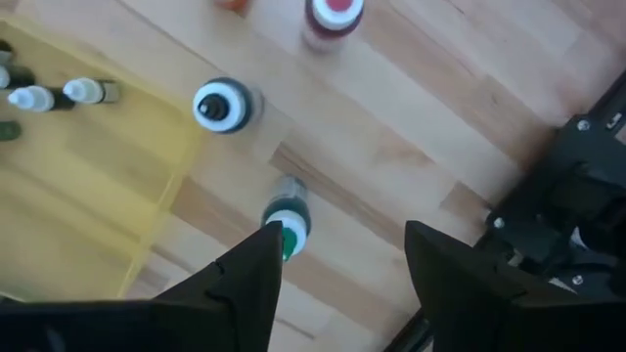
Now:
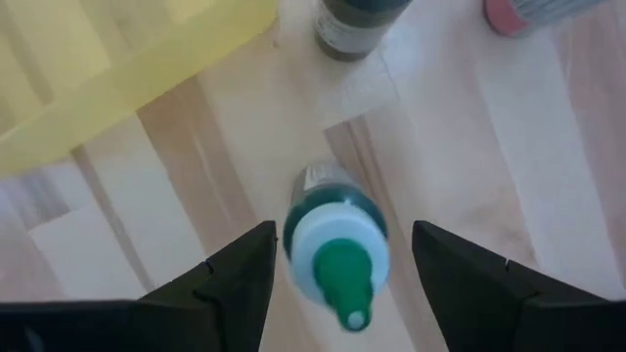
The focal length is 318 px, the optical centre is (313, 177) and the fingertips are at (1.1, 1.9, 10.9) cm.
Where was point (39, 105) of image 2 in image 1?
[135, 244]
